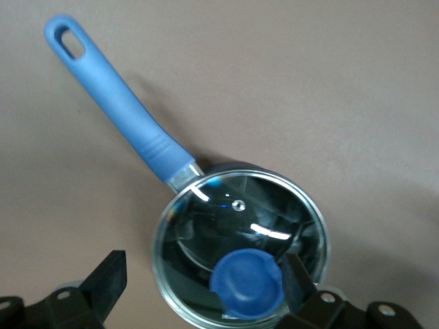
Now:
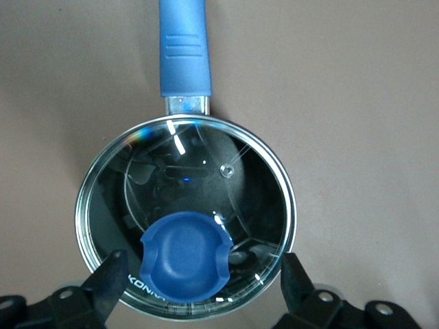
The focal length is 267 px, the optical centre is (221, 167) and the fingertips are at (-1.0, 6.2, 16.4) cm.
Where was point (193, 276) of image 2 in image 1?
[262, 291]
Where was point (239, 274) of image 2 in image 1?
[305, 259]
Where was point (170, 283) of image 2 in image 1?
[250, 305]
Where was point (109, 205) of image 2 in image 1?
[182, 271]
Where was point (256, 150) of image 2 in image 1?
[251, 175]
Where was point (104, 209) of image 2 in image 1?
[181, 276]
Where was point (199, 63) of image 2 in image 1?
[172, 149]
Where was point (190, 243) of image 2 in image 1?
[245, 272]
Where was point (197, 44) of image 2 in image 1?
[162, 139]
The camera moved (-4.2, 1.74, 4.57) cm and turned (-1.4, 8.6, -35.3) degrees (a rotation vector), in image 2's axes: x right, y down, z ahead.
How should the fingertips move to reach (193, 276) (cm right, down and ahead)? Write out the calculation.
In image 1: (262, 291)
Lens distortion: small
Without the rotation = (262, 291) rotated by (1.4, -8.6, 35.3) degrees = (147, 274)
Parallax in x = 147 − 193 = -46 px
Pixels from centre = 147 − 221 = -74 px
Depth = (focal length × move right − pixels from centre × move ahead) ÷ parallax = (267 × (-4.2) − (-74) × 4.57) ÷ (-46) = (-1121.4 − (-338.18)) ÷ (-46) = -783.22 ÷ (-46) = 17.0 cm
Right of the camera = (x − centre x) × depth ÷ focal length = (193 − 221) × 17.0 ÷ 267 = -1.8 cm
Down from the camera = (y − centre y) × depth ÷ focal length = (276 − 167) × 17.0 ÷ 267 = 6.9 cm
From the fingertips = (right, down, depth) − fingertips = (-1.8, 6.9, 17.0) − (-1.0, 6.2, 16.4) = (-0.8, 0.7, 0.6) cm
If I closed now, would that point be between the fingertips? maybe
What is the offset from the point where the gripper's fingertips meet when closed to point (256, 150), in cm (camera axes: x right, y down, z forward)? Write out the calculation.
In image 1: (251, 175)
Lens distortion: small
Without the rotation = (251, 175) rotated by (1.4, -8.6, 35.3) degrees = (205, 173)
Parallax in x = 205 − 256 = -51 px
Pixels from centre = 205 − 221 = -16 px
Depth = (focal length × move right − pixels from centre × move ahead) ÷ parallax = (267 × (-4.2) − (-16) × 4.57) ÷ (-51) = (-1121.4 − (-73.12)) ÷ (-51) = -1048.28 ÷ (-51) = 20.6 cm
Right of the camera = (x − centre x) × depth ÷ focal length = (256 − 221) × 20.6 ÷ 267 = 2.7 cm
Down from the camera = (y − centre y) × depth ÷ focal length = (150 − 167) × 20.6 ÷ 267 = -1.3 cm
From the fingertips = (right, down, depth) − fingertips = (2.7, -1.3, 20.6) − (-1.0, 6.2, 16.4) = (3.7, -7.5, 4.2) cm
If I closed now, would that point be between the fingertips? no
